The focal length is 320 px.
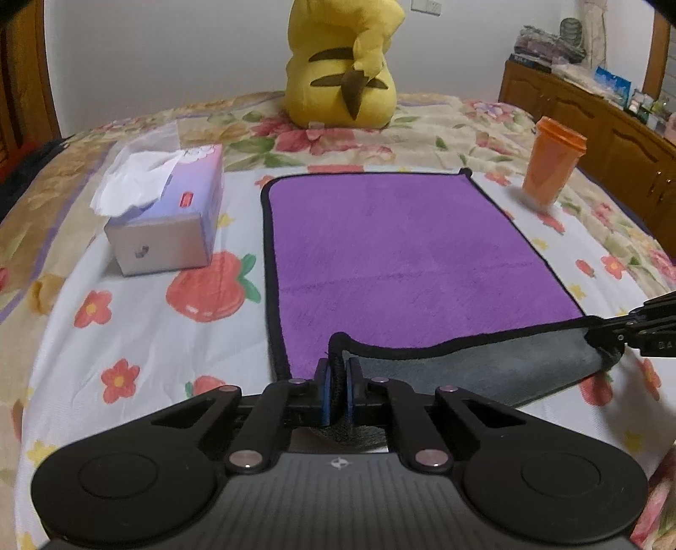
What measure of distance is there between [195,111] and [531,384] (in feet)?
2.813

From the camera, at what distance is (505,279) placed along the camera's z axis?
10.60 inches

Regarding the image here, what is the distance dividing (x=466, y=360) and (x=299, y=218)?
204 mm

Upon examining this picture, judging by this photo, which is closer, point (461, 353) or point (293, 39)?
point (461, 353)

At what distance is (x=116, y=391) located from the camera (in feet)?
0.540

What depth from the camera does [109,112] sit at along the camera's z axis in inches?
42.08

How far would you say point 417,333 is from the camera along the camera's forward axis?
0.220 m

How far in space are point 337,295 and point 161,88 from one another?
5.172ft

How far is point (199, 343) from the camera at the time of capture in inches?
7.89

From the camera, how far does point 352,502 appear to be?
4.7cm

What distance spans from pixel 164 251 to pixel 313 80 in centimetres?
45.7

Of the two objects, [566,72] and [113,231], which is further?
[566,72]

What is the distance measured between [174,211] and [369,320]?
6.74 inches

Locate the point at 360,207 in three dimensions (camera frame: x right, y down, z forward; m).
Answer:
(0.020, -0.091, 0.328)

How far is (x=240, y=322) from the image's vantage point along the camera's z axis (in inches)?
8.52

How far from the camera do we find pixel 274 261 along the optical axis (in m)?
0.259

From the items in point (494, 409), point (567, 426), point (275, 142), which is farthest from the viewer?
point (275, 142)

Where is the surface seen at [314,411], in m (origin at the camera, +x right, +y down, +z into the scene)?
(-0.009, 0.037, 0.093)

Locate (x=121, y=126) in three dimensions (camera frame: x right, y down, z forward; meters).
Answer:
(-0.546, -0.411, 0.554)

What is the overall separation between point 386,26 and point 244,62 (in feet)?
3.582

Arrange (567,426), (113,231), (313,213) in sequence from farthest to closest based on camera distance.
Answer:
1. (313,213)
2. (113,231)
3. (567,426)

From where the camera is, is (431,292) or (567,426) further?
(431,292)

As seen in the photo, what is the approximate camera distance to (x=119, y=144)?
478 millimetres
